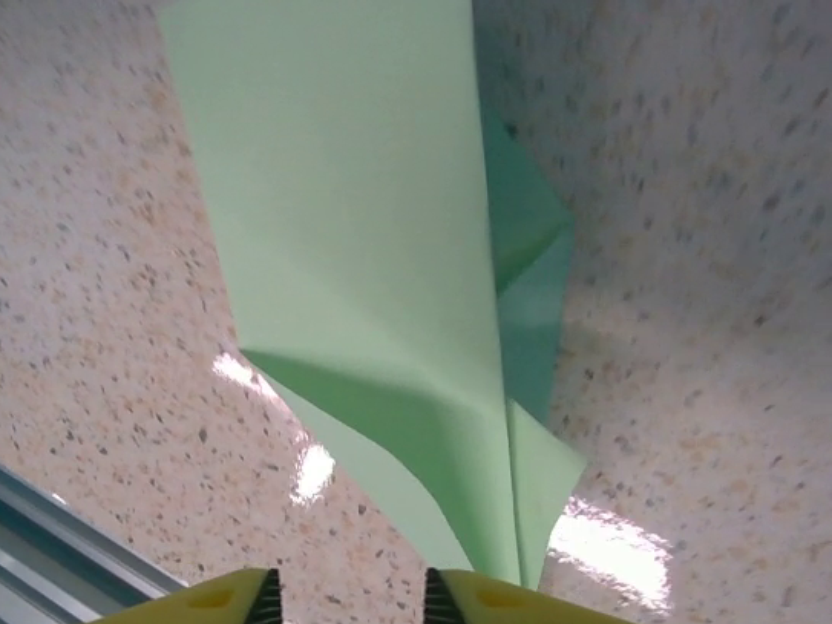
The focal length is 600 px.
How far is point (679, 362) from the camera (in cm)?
15.2
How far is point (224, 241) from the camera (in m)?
0.189
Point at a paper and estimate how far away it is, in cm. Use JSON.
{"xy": [333, 115], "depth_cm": 15.9}
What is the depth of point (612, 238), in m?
0.151
